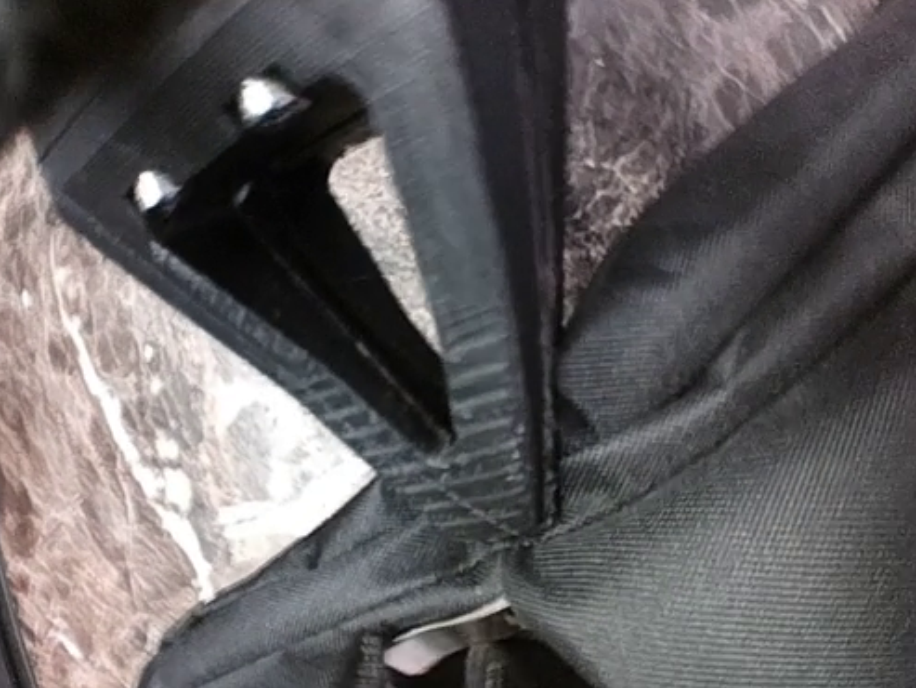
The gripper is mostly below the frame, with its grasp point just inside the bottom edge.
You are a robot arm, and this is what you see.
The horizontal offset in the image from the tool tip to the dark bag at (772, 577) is 0.041 m to the right.
